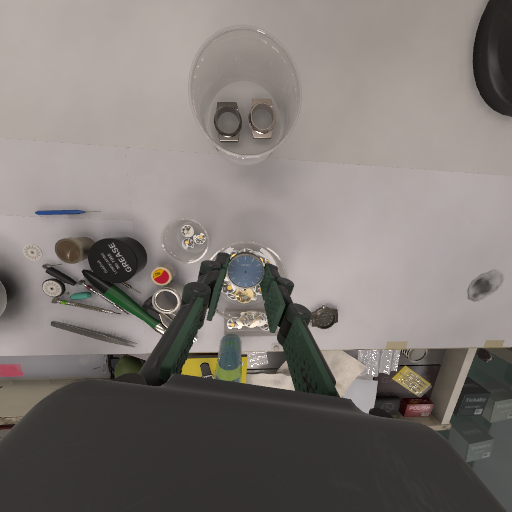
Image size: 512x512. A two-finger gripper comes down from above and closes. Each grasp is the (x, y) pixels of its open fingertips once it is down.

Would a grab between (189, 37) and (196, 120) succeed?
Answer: No

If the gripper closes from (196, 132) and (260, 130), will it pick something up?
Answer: No

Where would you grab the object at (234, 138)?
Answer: [[218, 153], [237, 93]]

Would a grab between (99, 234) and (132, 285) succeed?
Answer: Yes

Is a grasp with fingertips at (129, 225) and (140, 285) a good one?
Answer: Yes

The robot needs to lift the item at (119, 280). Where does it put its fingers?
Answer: [[108, 230], [138, 283]]

